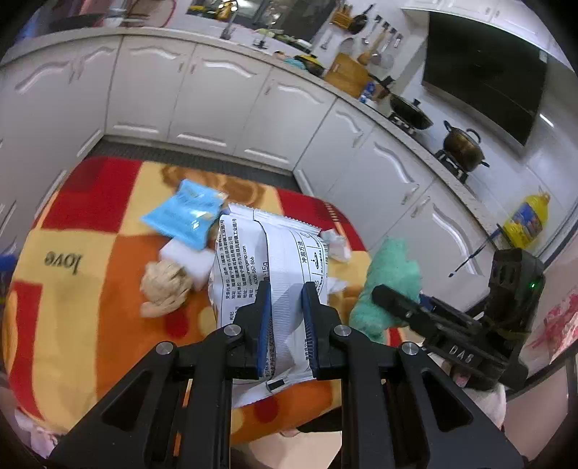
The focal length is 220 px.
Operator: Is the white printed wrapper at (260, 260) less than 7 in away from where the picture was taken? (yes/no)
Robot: Yes
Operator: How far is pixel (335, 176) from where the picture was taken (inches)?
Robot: About 46.7 in
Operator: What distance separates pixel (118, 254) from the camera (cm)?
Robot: About 20.4 cm
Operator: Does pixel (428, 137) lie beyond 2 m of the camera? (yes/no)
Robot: No
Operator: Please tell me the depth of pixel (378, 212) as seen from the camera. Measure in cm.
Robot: About 90.7 cm
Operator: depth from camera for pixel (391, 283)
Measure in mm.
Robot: About 179 mm
